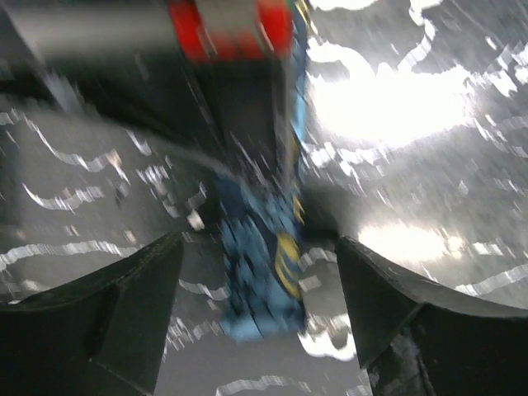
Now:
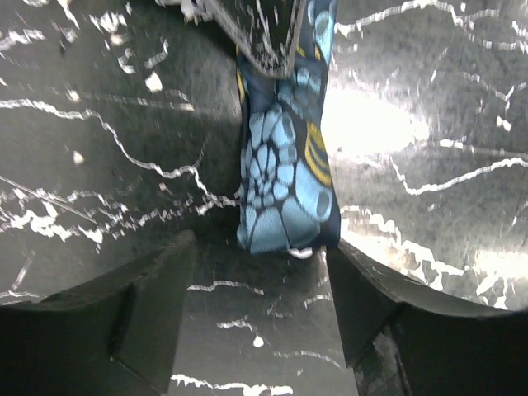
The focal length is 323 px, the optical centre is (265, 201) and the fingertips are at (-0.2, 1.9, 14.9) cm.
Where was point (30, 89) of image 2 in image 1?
[96, 235]
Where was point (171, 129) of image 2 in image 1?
[214, 257]
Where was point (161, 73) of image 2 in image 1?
[200, 211]
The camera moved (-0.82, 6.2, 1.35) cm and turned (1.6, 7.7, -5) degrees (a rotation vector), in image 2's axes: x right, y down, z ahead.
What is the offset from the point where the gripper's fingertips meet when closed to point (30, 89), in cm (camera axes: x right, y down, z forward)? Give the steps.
In image 1: (96, 235)
Lens distortion: small
Without the rotation = (96, 235) rotated by (-1.6, -7.7, 5) degrees = (33, 229)
Disparity in y = 229 - 89 = 140 px
Pixels from centre = 229 - 201 = 28 px
Depth = (focal length × move down - pixels from centre × move ahead) / disparity = (323 × 6.2 - 28 × 1.35) / 140 = (2002.6 - 37.8) / 140 = 1964.8 / 140 = 14.0 cm
Right of the camera = (x - centre x) × depth / focal length = (30 - 265) × 14.0 / 323 = -10.2 cm
Down from the camera = (y - centre y) × depth / focal length = (89 - 201) × 14.0 / 323 = -4.9 cm
From the fingertips = (right, down, depth) - fingertips = (-10.2, -4.9, 14.0) - (-0.2, 1.9, 14.9) = (-10.0, -6.8, -0.9) cm
Between the fingers? no
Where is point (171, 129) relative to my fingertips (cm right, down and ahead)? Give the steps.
In image 1: (214, 257)
Lens distortion: small
Without the rotation = (214, 257) rotated by (-1.6, -7.7, 5) degrees = (163, 262)
Disparity in y = 262 - 129 = 133 px
Pixels from centre = 262 - 201 = 61 px
Depth = (focal length × move down - pixels from centre × move ahead) / disparity = (323 × 6.2 - 61 × 1.35) / 133 = (2002.6 - 82.35) / 133 = 1920.25 / 133 = 14.4 cm
Right of the camera = (x - centre x) × depth / focal length = (171 - 265) × 14.4 / 323 = -4.2 cm
Down from the camera = (y - centre y) × depth / focal length = (129 - 201) × 14.4 / 323 = -3.2 cm
From the fingertips = (right, down, depth) - fingertips = (-4.2, -3.2, 14.4) - (-0.2, 1.9, 14.9) = (-4.0, -5.1, -0.5) cm
Between the fingers? no
